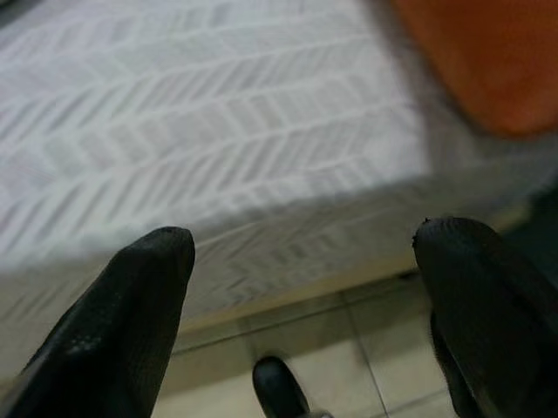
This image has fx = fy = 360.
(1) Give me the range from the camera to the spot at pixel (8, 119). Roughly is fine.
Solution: 21 centimetres
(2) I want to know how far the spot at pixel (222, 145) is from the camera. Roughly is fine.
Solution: 21 centimetres
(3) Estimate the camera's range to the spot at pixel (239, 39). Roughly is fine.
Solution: 25 centimetres
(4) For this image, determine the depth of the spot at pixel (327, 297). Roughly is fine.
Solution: 66 centimetres
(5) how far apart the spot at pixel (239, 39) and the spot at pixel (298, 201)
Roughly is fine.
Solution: 13 centimetres
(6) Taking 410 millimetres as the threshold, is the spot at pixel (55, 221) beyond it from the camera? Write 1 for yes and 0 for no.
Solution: 0
